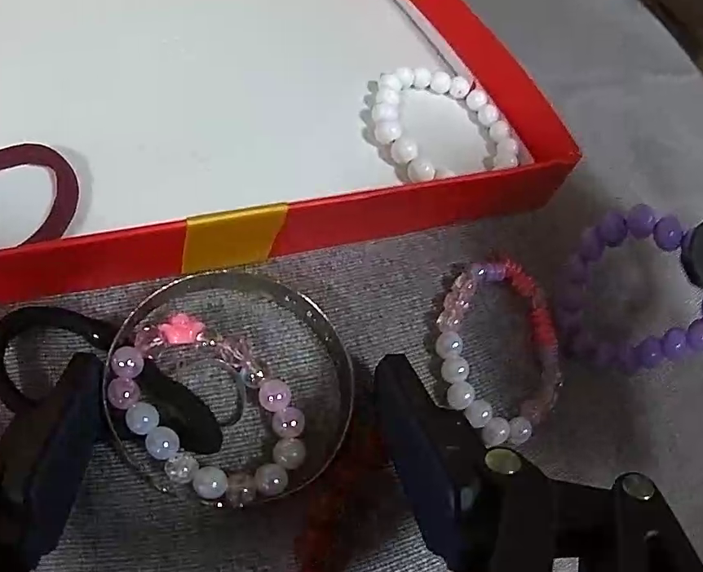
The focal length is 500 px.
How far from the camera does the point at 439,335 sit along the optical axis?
149 millimetres

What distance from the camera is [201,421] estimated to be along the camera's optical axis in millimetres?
113

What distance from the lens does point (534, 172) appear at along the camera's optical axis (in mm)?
163

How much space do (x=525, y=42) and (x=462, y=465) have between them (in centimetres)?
28.3

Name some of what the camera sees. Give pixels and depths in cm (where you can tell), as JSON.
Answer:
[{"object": "clear bangle", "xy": [339, 369]}, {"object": "pastel bead bracelet", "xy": [205, 471]}, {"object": "black hair tie", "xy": [13, 328]}, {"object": "purple bead bracelet", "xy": [604, 320]}, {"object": "white bead bracelet", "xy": [400, 140]}, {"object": "red tray", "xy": [156, 246], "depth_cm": 11.8}]

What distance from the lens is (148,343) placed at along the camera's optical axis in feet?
0.394

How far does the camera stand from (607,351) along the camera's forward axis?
0.529 feet

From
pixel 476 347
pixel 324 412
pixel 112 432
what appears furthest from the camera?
pixel 476 347

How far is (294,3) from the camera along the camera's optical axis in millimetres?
213

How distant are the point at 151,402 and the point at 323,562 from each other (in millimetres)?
58

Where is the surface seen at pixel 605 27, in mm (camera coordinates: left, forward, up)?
(-232, 349, 206)

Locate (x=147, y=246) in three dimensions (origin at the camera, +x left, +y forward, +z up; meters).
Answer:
(0.050, 0.116, 0.009)

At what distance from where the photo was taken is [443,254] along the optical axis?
0.546 feet

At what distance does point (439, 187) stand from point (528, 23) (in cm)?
23.7

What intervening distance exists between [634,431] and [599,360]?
3.1cm

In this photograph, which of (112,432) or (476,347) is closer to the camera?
(112,432)

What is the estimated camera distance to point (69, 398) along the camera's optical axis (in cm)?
8.9

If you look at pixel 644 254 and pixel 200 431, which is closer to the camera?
pixel 200 431
